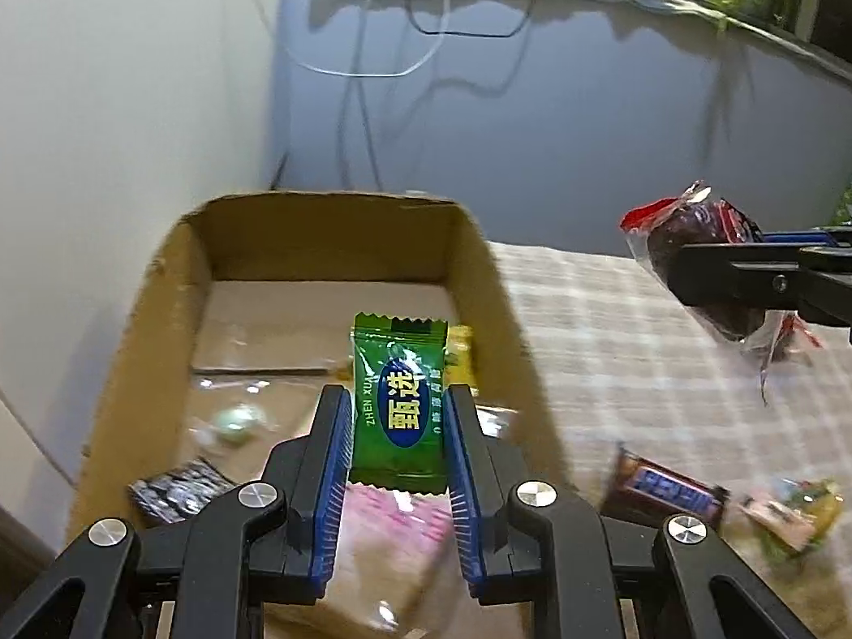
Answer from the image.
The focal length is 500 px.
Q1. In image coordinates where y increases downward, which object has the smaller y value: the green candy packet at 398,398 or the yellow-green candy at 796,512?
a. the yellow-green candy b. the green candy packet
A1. b.

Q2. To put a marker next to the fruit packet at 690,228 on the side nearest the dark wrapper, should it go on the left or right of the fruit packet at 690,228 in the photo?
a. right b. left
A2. b.

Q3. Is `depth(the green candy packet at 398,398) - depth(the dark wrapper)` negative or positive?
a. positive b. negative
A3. b.

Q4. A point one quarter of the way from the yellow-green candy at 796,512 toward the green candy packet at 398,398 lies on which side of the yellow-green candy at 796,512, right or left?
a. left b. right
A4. a.

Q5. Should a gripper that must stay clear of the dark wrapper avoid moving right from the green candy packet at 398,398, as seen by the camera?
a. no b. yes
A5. a.

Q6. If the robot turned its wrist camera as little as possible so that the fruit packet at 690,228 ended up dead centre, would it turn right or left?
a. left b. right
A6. b.

